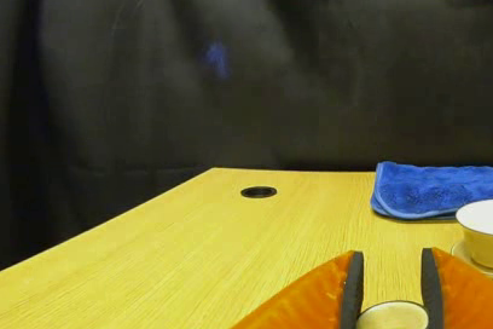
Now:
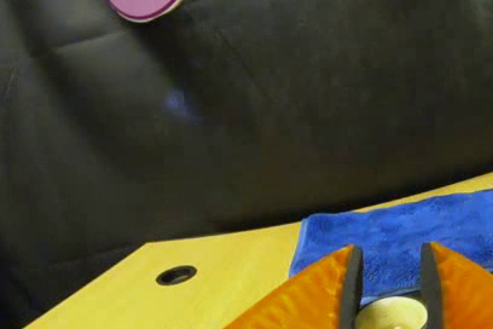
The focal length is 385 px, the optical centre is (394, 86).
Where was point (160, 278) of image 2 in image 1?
[242, 190]
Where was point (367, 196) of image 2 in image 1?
[412, 162]
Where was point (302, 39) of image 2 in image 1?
[405, 39]
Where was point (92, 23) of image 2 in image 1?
out of view
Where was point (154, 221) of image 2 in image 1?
[230, 150]
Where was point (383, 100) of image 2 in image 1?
[447, 96]
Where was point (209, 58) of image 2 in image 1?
[330, 35]
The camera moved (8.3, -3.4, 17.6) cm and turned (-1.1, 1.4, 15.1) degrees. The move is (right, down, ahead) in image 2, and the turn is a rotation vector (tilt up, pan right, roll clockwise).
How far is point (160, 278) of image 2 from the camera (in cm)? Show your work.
In image 1: (242, 190)
Lens distortion: too large to triangulate
Estimated depth ≈ 32.0 cm
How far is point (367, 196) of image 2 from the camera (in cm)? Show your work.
In image 1: (412, 162)
Lens distortion: too large to triangulate
Estimated depth ≈ 46.6 cm
